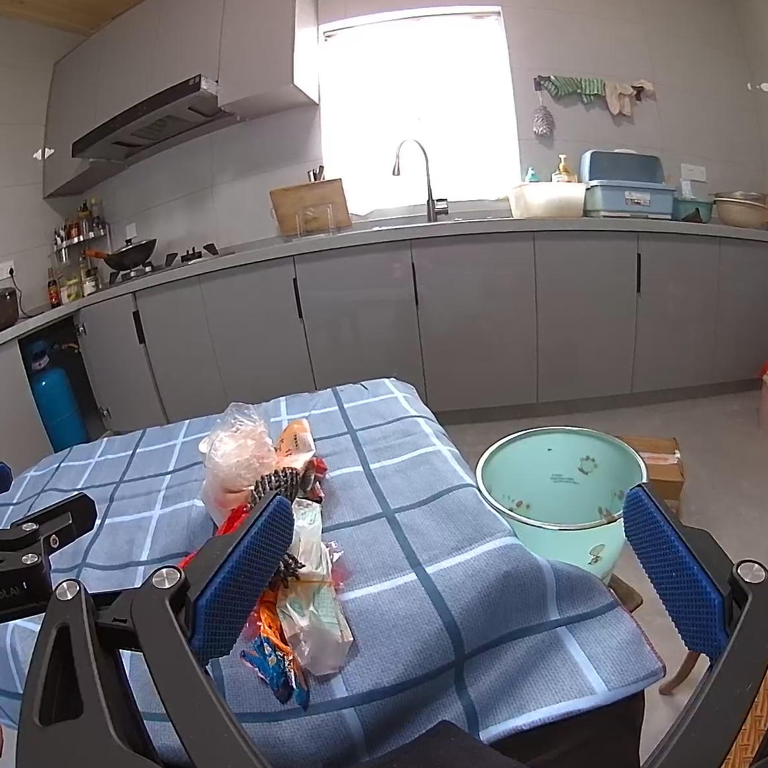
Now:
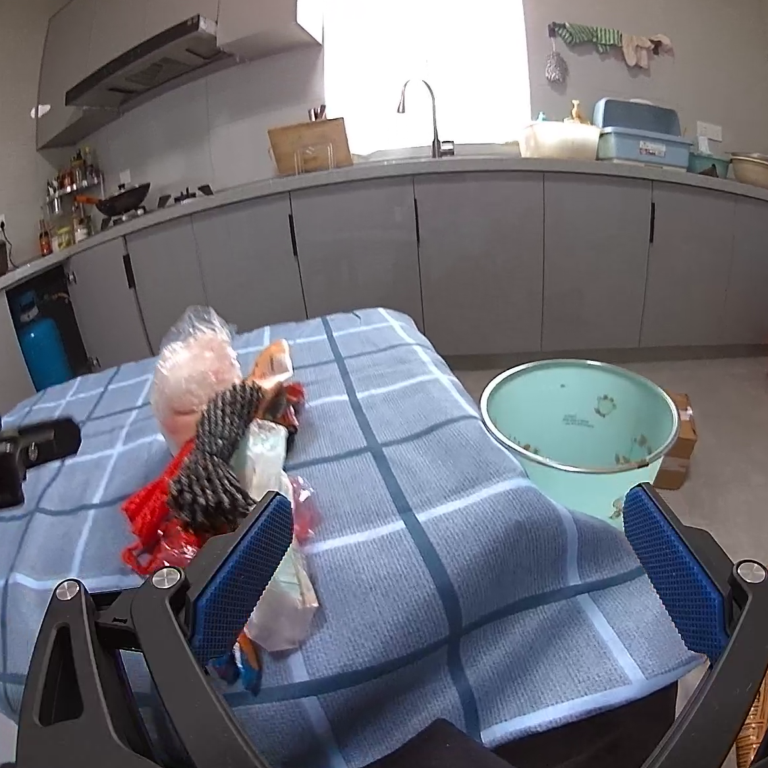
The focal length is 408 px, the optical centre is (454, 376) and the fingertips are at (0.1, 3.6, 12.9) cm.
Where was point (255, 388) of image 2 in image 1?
[294, 473]
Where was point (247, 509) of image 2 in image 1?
[299, 570]
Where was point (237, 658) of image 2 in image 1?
[292, 681]
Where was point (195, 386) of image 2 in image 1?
[244, 471]
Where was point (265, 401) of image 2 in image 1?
[299, 480]
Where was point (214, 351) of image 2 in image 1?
[255, 440]
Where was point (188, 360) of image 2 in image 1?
[235, 448]
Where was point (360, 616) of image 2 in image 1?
[386, 646]
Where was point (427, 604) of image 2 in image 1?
[437, 636]
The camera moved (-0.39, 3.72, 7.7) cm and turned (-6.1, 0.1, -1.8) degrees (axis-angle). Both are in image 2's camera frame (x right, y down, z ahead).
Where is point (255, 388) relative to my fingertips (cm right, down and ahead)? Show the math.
Match in image 1: (294, 473)
Lens distortion: significant, but it mostly cancels in the depth
With the camera's turn undone = (294, 473) rotated by (6.1, -0.1, 1.8) degrees = (294, 423)
Disparity in x = 294 − 255 = 39 px
Pixels from centre = 294 − 454 = -160 px
Depth = (focal length × move right − pixels from centre × move ahead) / disparity = (408 × (-0.39) − (-160) × 7.7) / 39 = (-159.12 − (-1232)) / 39 = 1072.88 / 39 = 27.5 cm
Right of the camera ≈ -14.6 cm
Down from the camera ≈ 0.9 cm
From the fingertips = (right, down, depth) − fingertips = (-14.6, 0.9, 27.5) − (0.1, 3.6, 12.9) = (-14.7, -2.7, 14.6) cm
Between the fingers? no
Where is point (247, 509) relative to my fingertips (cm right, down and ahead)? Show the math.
Match in image 1: (299, 570)
Lens distortion: significant, but it mostly cancels in the depth
With the camera's turn undone = (299, 570) rotated by (6.1, -0.1, 1.8) degrees = (300, 515)
Disparity in x = 300 − 247 = 53 px
Pixels from centre = 300 − 454 = -154 px
Depth = (focal length × move right − pixels from centre × move ahead) / disparity = (408 × (-0.39) − (-154) × 7.7) / 53 = (-159.12 − (-1185.8)) / 53 = 1026.68 / 53 = 19.4 cm
Right of the camera ≈ -11.3 cm
Down from the camera ≈ 7.3 cm
From the fingertips = (right, down, depth) − fingertips = (-11.3, 7.3, 19.4) − (0.1, 3.6, 12.9) = (-11.4, 3.7, 6.5) cm
Between the fingers? no
